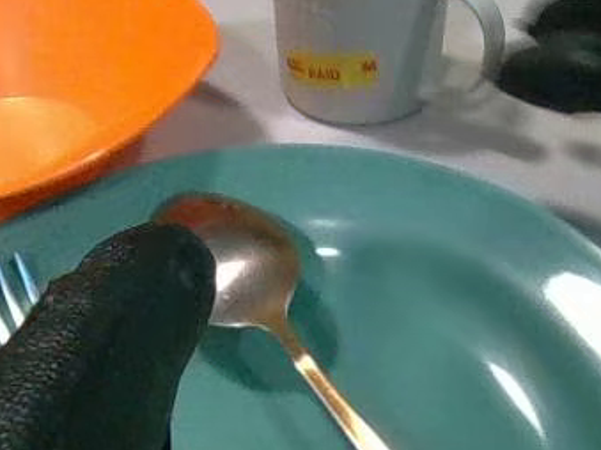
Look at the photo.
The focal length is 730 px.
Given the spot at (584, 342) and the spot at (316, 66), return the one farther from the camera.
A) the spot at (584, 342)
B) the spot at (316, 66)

B

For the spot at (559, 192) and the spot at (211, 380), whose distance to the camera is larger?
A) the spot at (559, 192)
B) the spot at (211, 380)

A

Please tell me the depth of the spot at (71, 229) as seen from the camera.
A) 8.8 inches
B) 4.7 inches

A

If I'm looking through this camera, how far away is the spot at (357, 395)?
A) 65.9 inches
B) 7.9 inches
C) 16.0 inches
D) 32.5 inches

B

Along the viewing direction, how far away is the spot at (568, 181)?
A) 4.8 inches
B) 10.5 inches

B

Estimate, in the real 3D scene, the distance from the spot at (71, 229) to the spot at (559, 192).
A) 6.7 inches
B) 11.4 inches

A

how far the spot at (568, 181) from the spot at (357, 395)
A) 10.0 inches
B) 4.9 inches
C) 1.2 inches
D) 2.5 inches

B

